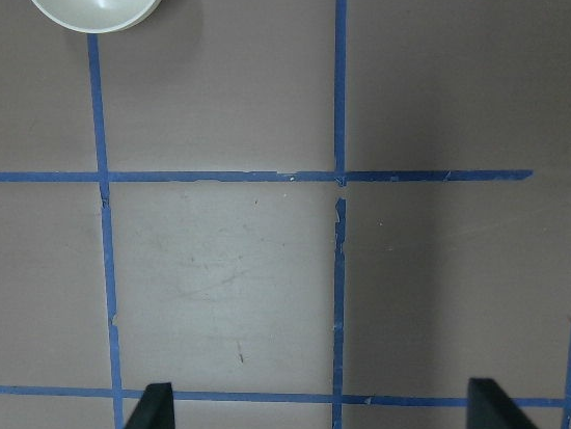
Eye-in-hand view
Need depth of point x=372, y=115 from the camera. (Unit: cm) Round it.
About 46 cm.
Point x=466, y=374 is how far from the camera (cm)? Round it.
Depth: 50 cm.
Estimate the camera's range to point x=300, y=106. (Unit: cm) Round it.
I'd estimate 47 cm.
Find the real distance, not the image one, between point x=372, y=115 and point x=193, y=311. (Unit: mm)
About 269 mm, straight-line.
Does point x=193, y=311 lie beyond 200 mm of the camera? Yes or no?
Yes.
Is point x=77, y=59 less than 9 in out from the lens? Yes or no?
No.
